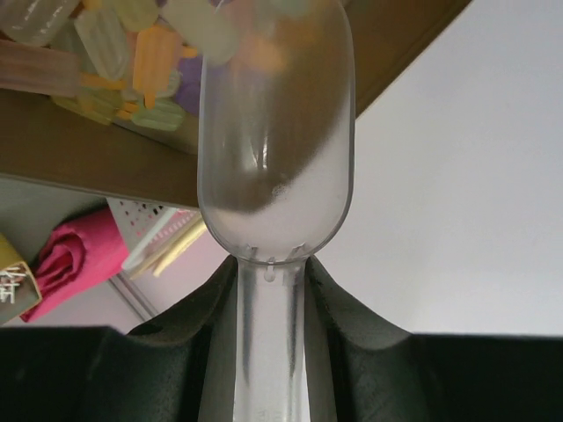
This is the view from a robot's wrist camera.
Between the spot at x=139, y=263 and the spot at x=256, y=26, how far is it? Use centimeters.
37 centimeters
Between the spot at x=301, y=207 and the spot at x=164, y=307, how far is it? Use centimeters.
73 centimeters
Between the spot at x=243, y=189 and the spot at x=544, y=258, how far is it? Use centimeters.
48 centimeters
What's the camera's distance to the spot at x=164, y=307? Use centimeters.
77 centimeters
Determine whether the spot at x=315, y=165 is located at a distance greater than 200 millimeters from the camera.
no
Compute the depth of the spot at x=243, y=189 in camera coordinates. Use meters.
0.12 meters
